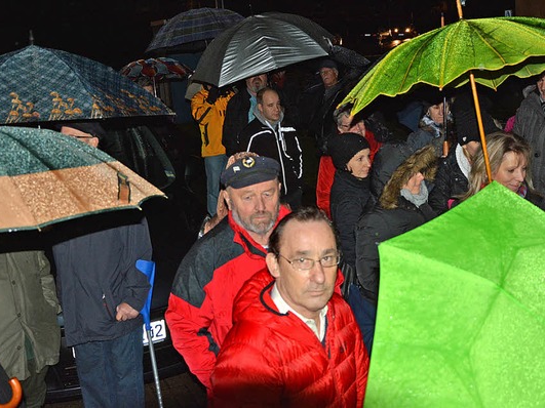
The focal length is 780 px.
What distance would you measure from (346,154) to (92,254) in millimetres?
2293

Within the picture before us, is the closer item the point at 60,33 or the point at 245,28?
the point at 245,28

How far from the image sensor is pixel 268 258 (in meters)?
3.48

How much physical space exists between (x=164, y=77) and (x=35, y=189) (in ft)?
37.6

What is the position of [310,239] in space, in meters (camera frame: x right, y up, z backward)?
(0.16, -0.15, -3.33)

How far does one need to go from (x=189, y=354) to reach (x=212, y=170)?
696cm

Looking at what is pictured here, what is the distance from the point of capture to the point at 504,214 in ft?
7.12

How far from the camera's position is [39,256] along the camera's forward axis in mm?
5110

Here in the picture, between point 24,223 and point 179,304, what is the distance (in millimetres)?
1624

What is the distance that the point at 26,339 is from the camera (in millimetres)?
4942

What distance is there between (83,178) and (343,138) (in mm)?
3492

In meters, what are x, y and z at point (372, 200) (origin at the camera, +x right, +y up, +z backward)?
(0.73, 0.03, -5.68)

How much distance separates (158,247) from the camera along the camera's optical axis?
700 cm

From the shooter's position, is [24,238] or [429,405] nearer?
[429,405]

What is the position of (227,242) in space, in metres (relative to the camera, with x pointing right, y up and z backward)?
(-0.26, -0.22, -4.47)

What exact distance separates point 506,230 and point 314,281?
1.23 metres

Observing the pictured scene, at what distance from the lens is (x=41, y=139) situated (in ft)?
10.5

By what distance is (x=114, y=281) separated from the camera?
5.17 metres

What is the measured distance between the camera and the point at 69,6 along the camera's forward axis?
101 feet

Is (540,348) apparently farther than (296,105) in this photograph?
No

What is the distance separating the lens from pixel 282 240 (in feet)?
11.2

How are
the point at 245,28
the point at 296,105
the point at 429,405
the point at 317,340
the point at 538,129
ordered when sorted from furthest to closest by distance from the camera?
the point at 296,105
the point at 245,28
the point at 538,129
the point at 317,340
the point at 429,405

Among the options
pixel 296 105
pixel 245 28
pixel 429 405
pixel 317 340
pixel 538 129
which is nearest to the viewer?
pixel 429 405
